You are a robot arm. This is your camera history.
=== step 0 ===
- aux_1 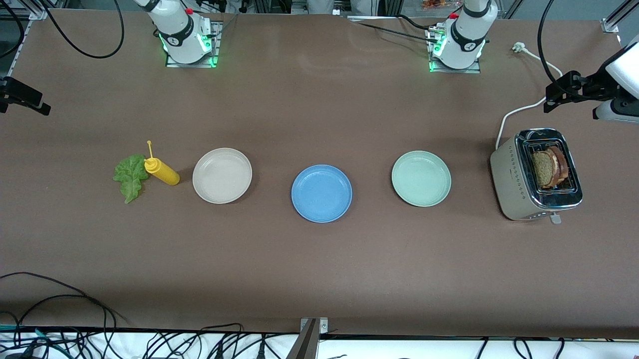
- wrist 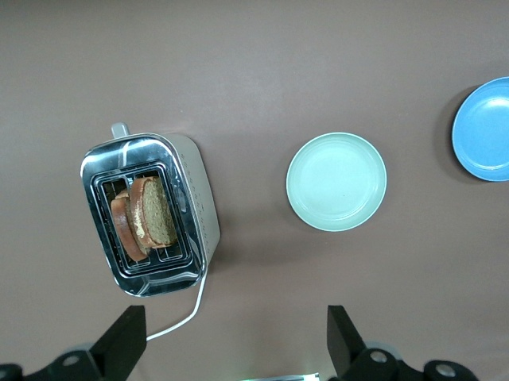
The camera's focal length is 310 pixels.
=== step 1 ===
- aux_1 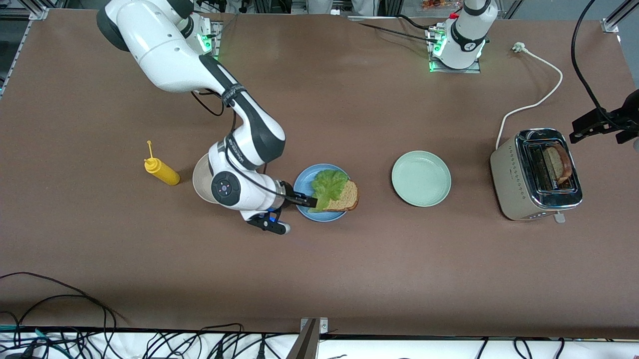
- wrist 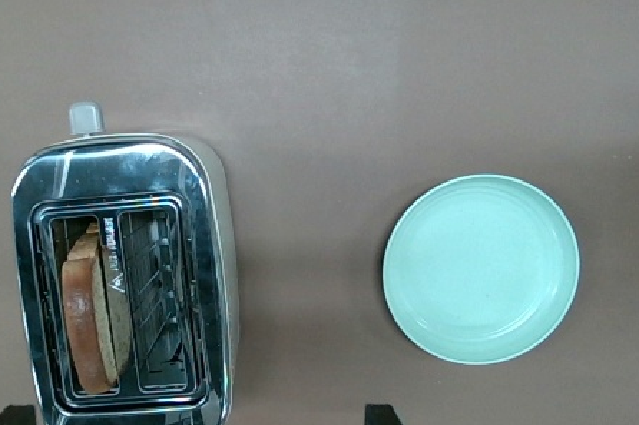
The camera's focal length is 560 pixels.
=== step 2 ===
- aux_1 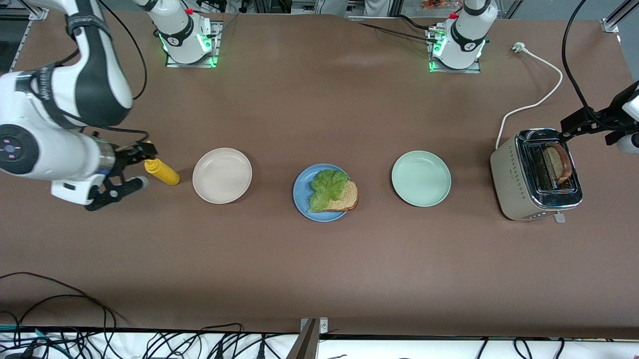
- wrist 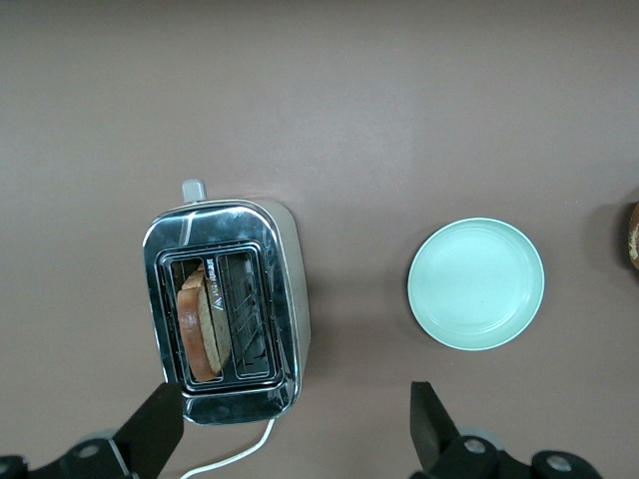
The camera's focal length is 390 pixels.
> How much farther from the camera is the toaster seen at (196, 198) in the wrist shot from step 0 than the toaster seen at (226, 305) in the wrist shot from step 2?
64mm.
